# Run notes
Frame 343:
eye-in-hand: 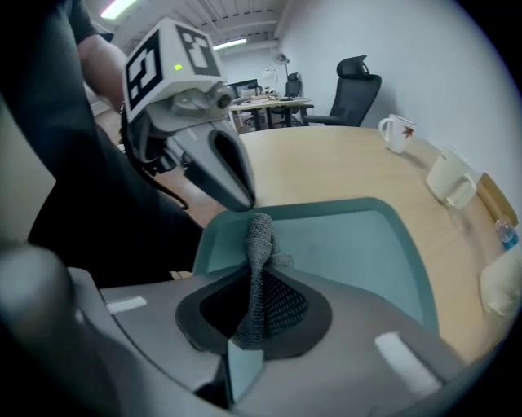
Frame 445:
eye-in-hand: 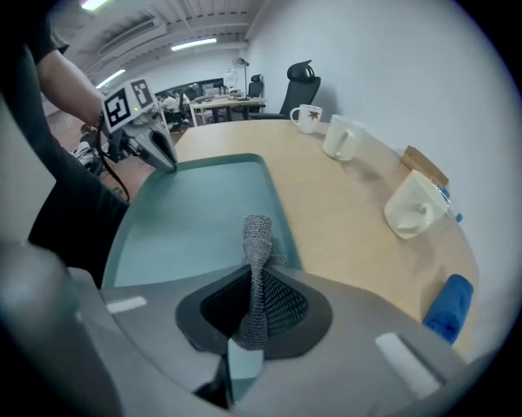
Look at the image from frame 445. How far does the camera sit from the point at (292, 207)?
About 17.7 cm.
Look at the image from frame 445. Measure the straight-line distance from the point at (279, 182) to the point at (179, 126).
About 397.3 cm.
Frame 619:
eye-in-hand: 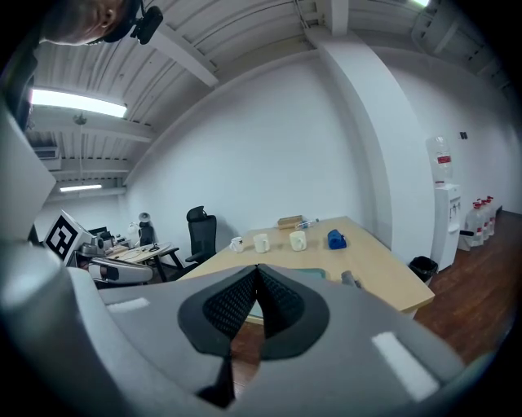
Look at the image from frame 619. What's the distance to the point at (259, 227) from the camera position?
About 134.3 cm.
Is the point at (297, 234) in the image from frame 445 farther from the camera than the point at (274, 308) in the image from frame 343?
Yes.
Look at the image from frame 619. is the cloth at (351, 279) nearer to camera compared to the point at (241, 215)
Yes.
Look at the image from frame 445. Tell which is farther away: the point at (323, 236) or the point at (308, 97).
The point at (308, 97).
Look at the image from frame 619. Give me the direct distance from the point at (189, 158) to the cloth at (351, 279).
About 206.1 cm.
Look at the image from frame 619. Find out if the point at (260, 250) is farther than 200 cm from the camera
No.
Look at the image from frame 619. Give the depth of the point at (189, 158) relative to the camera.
About 159.4 cm.
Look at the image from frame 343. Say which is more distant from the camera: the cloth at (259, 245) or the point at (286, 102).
The point at (286, 102).
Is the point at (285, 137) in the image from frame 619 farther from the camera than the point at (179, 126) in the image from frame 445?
No.
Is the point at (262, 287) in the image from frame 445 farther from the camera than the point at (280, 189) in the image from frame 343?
No.
